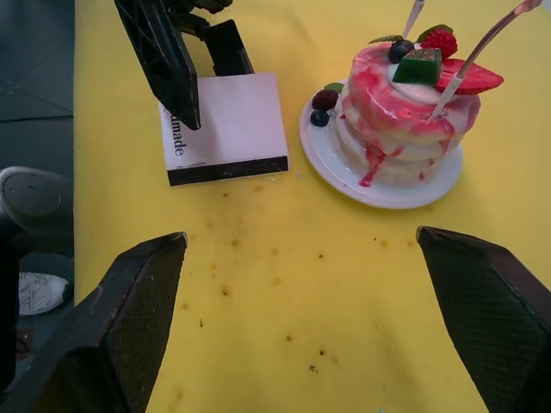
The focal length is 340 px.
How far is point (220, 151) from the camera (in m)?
0.231
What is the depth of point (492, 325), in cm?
7.0
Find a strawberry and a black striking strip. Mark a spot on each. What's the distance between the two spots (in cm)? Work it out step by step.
Strawberry: at (441, 39), depth ≈ 18.9 cm
Black striking strip: at (259, 167), depth ≈ 23.7 cm
Difference in the image plane ≈ 12.5 cm
Depth difference = 23.7 − 18.9 = 4.8 cm
Straight-line distance = √(difference in the image plane² + depth difference²) = √(12.5² + 4.8²) = 13.4 cm
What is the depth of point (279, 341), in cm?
18.9
